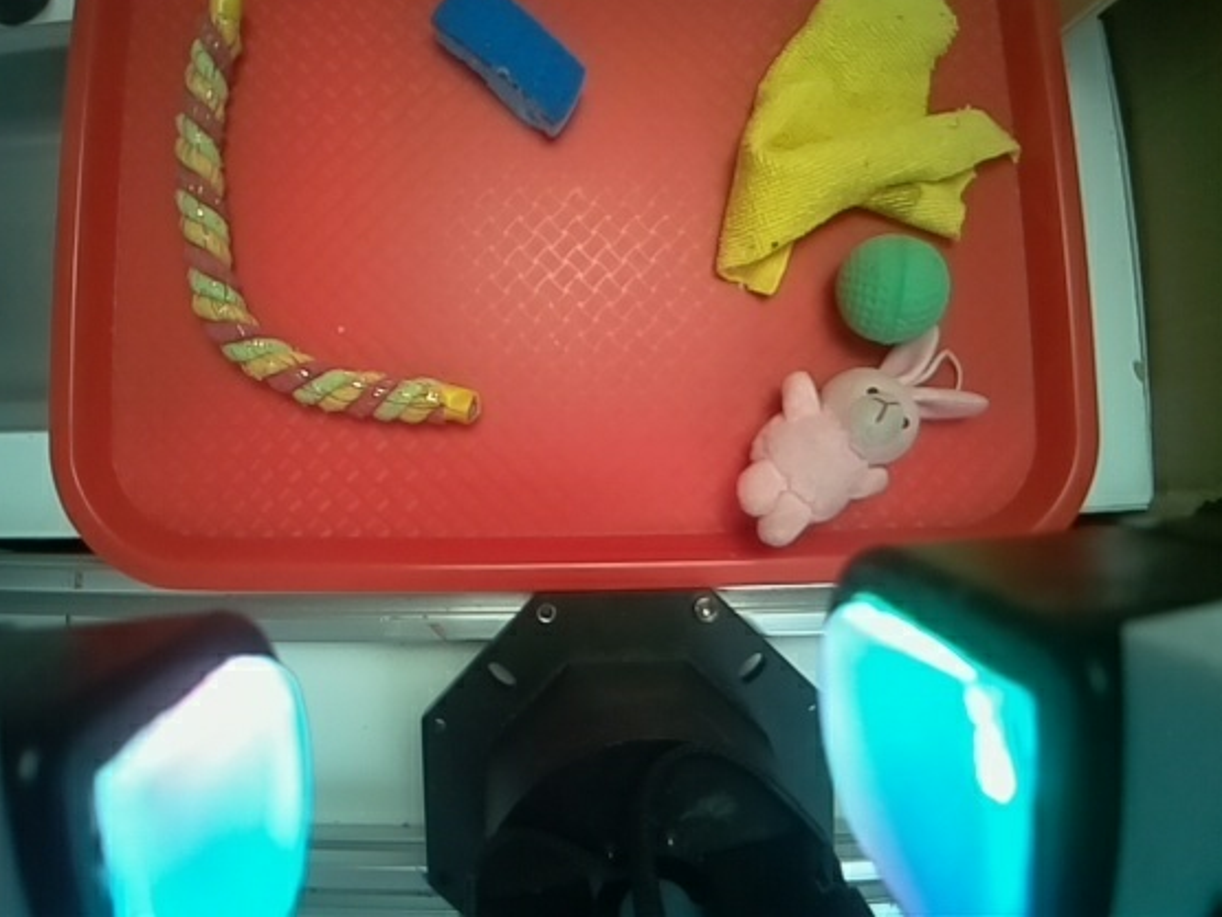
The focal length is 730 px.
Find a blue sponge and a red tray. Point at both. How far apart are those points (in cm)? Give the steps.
Blue sponge: at (506, 49), depth ≈ 28.7 cm
Red tray: at (559, 561), depth ≈ 27.9 cm
Offset across the image ≈ 20.4 cm
Depth offset = 28.7 - 27.9 = 0.8 cm
Distance = √(offset across the image² + depth offset²) = √(20.4² + 0.8²) = 20.4 cm
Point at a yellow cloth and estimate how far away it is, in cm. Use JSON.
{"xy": [860, 115], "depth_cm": 29.6}
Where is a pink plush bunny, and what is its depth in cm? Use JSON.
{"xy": [847, 447], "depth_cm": 27.8}
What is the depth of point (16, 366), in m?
0.306
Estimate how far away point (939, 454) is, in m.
0.297
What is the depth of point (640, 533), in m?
0.293
